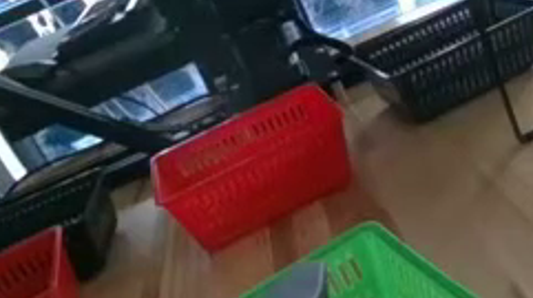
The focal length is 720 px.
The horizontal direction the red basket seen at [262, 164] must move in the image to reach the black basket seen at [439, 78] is right.
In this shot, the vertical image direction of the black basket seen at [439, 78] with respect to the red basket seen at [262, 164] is up.
